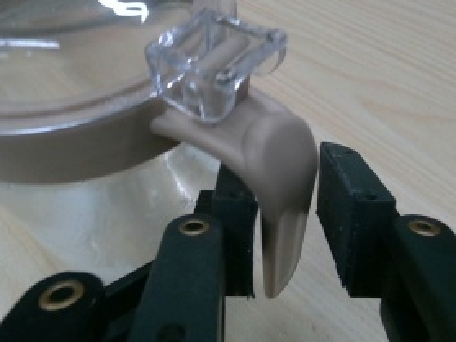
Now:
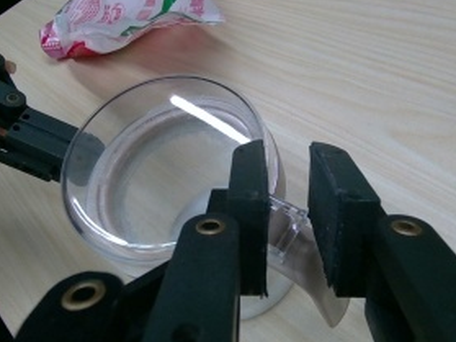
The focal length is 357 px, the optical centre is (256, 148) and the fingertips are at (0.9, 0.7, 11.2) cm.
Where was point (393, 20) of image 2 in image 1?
out of view
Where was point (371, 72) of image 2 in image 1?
[347, 40]
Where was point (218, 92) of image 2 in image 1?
out of view
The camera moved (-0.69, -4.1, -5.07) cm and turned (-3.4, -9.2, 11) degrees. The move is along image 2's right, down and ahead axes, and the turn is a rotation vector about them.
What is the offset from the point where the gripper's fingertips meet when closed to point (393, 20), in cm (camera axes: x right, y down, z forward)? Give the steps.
Same point in image 1: out of view, so can't triangulate
Depth ≈ 29.5 cm
Right of the camera = (x − centre x) × depth ÷ focal length = (393 − 256) × 29.5 ÷ 357 = 11.3 cm
Down from the camera = (y − centre y) × depth ÷ focal length = (20 − 148) × 29.5 ÷ 357 = -10.6 cm
From the fingertips = (right, down, depth) − fingertips = (11.3, -10.6, 29.5) − (0.9, 0.7, 11.2) = (10.4, -11.3, 18.3) cm
Between the fingers? no
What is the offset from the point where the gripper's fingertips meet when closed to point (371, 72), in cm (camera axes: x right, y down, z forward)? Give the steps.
Same point in image 1: (347, 40)
Lens distortion: small
Corrected for the turn = (347, 40) rotated by (3.4, 9.2, -11) degrees = (387, -12)
Parallax in y = -12 − 72 = -84 px
Pixels from centre = -12 − 148 = -160 px
Depth = (focal length × move down − pixels from centre × move ahead) ÷ parallax = (357 × (-4.1) − (-160) × (-5.07)) ÷ (-84) = (-1463.7 − 811.2) ÷ (-84) = -2274.9 ÷ (-84) = 27.1 cm
Right of the camera = (x − centre x) × depth ÷ focal length = (371 − 256) × 27.1 ÷ 357 = 8.7 cm
Down from the camera = (y − centre y) × depth ÷ focal length = (72 − 148) × 27.1 ÷ 357 = -5.8 cm
From the fingertips = (right, down, depth) − fingertips = (8.7, -5.8, 27.1) − (0.9, 0.7, 11.2) = (7.8, -6.5, 15.9) cm
Between the fingers? no
